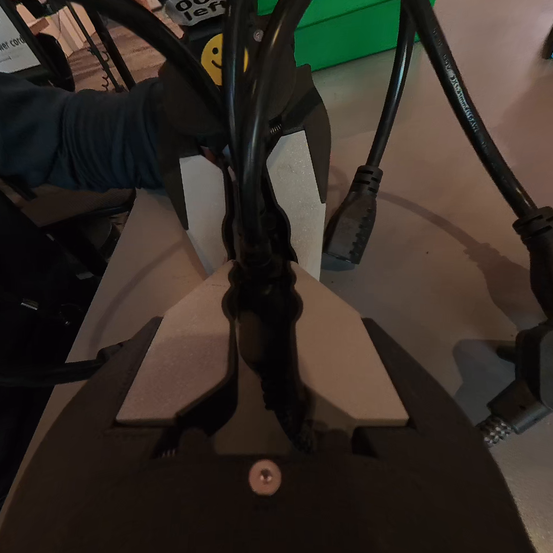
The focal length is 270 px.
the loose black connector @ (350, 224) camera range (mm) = 184
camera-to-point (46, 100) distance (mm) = 300
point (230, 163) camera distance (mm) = 174
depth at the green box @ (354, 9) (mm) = 340
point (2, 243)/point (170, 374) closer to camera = point (170, 374)
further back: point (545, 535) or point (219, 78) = point (219, 78)
